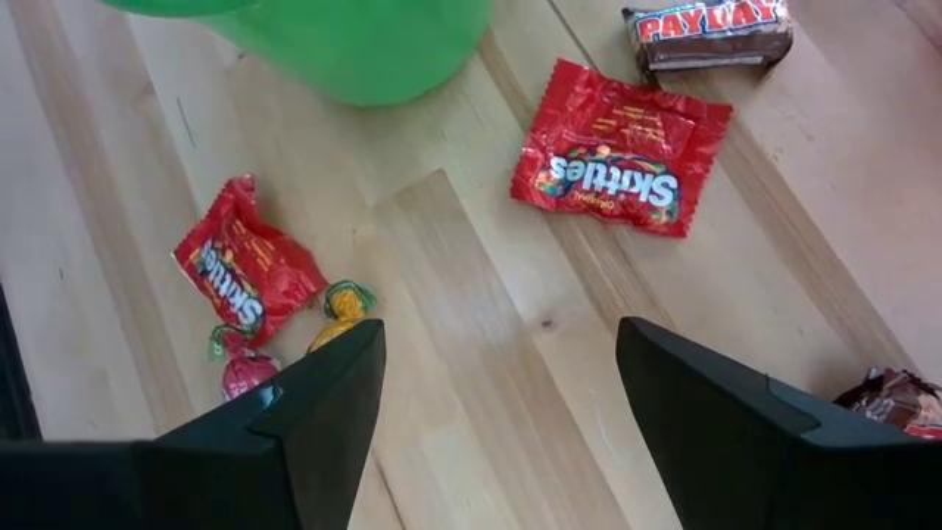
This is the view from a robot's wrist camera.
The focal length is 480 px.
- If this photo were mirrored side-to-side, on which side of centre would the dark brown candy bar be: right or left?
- Left.
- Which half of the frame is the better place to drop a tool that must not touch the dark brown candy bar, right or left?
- Left.
